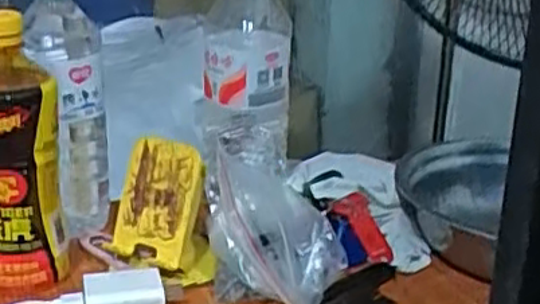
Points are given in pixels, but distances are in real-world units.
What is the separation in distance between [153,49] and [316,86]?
2.246 feet

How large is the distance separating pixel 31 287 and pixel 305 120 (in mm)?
1266

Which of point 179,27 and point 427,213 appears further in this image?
point 179,27

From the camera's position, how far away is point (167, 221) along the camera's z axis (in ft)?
1.90

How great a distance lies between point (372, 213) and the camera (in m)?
0.62

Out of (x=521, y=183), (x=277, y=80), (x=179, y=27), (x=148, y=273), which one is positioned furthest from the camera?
(x=179, y=27)

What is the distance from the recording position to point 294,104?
1777 millimetres

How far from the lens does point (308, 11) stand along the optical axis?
1704mm

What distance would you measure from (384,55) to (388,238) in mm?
1133

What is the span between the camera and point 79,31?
23.66 inches

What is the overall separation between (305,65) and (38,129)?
4.270 ft

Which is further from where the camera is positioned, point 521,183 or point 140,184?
point 140,184

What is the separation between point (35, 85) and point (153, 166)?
0.345 feet

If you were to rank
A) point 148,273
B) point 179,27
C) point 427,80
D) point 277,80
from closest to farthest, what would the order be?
point 148,273
point 277,80
point 179,27
point 427,80

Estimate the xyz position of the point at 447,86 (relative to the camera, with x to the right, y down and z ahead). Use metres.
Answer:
(0.336, -0.123, 1.550)

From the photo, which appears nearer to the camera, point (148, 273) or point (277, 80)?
point (148, 273)

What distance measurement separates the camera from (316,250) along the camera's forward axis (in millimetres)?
532

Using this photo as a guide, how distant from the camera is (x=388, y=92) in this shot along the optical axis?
1.73 m

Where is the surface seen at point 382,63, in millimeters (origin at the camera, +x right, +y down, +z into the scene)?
(236, -185, 1718)

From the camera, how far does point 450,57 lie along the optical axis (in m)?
1.52

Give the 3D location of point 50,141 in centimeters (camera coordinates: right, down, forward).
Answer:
(-14.8, -0.7, 53.8)

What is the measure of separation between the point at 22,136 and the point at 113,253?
121mm

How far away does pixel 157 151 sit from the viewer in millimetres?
576
